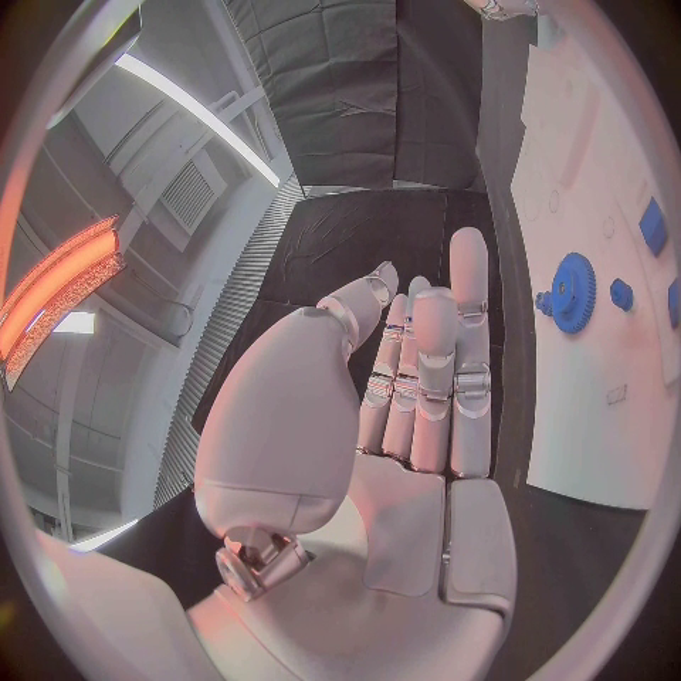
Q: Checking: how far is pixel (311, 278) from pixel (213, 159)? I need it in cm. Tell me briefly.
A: My estimate is 187.6cm.
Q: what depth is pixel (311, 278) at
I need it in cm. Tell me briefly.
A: Looks like 105.0cm.
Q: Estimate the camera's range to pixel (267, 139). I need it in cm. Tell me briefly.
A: 187.4cm from the camera.
